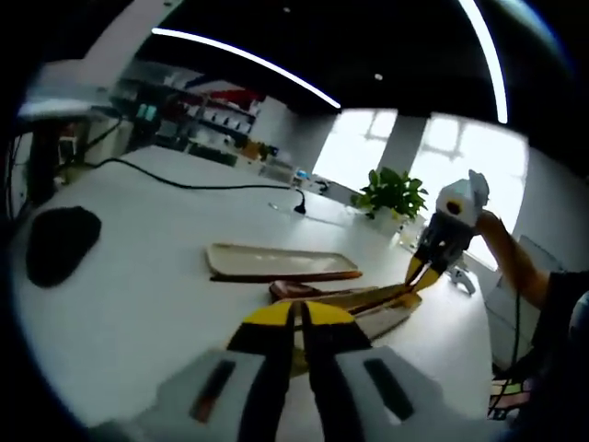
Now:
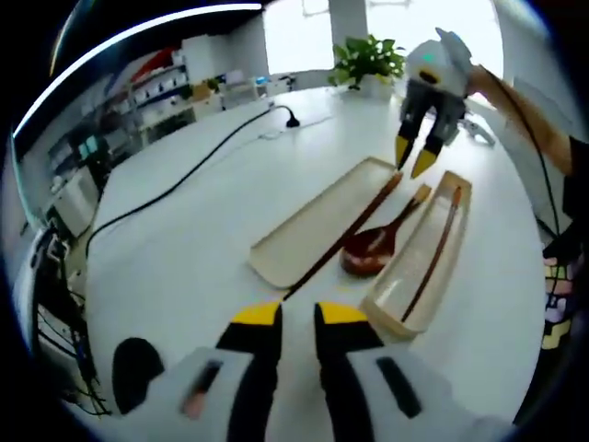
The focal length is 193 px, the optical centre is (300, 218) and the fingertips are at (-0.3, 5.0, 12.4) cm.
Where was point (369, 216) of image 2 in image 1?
[316, 281]
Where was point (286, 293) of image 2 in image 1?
[214, 275]
